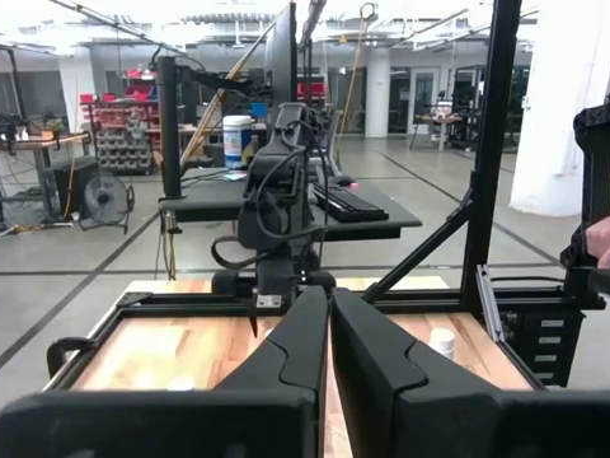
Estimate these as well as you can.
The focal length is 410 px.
> Tell me the distance from the viewpoint to the spot at <561, 178>. [m] Answer in JSON.
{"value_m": 3.56}
> Where along the depth axis is the spot at <56, 103>, counting from the camera, in m? Answer in JSON.
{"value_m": 4.60}
> What is the Euclidean distance between the spot at <524, 130> and the spot at <56, 103>, in m? Answer in JSON.
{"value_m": 4.88}
> Camera-to-spot at <442, 140> range, in m? Answer in JSON.
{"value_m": 4.85}
